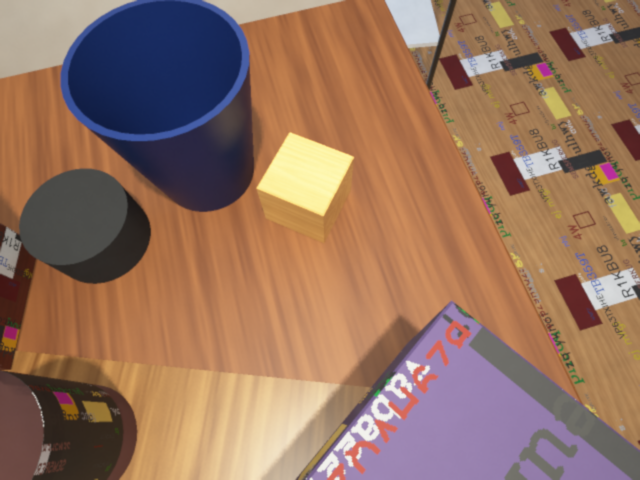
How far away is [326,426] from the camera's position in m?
0.201

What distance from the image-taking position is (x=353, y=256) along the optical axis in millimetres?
233

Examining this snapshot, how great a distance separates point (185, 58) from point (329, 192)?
9.9 cm

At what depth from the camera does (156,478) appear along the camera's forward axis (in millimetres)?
194

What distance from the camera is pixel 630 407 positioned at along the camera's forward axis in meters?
0.989

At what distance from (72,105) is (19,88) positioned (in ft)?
0.510

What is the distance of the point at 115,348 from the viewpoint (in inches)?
8.56

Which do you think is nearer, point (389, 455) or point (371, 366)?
point (389, 455)

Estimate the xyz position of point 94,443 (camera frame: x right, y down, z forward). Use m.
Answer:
(-0.085, 0.077, 0.164)

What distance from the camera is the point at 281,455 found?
0.645ft

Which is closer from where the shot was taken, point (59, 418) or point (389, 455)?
point (389, 455)

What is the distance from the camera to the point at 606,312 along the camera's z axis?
1072 mm

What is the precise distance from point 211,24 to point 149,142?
0.227 ft

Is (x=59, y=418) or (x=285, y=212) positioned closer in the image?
(x=59, y=418)

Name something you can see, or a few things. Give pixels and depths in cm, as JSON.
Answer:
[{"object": "block", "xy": [306, 186], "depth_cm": 20.9}, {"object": "cylinder", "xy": [85, 226], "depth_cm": 21.0}]

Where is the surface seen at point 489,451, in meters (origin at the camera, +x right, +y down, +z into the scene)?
(0.046, 0.057, 0.117)

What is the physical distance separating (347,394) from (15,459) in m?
0.130

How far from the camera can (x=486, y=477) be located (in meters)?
0.115
